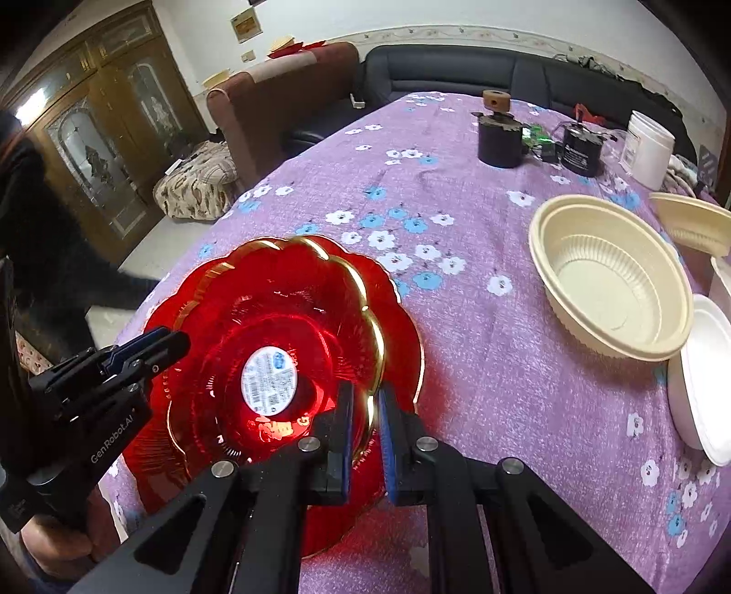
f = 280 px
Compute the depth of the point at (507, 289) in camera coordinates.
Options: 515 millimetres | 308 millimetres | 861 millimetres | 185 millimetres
185 millimetres
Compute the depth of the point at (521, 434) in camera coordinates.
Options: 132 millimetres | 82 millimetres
132 millimetres
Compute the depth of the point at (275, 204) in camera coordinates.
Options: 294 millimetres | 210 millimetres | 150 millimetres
294 millimetres
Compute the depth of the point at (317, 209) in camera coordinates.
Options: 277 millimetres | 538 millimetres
277 millimetres
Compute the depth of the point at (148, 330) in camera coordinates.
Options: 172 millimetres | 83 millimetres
172 millimetres
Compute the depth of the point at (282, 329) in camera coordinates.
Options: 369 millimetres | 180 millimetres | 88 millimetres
180 millimetres
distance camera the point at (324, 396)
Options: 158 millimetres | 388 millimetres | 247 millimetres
158 millimetres
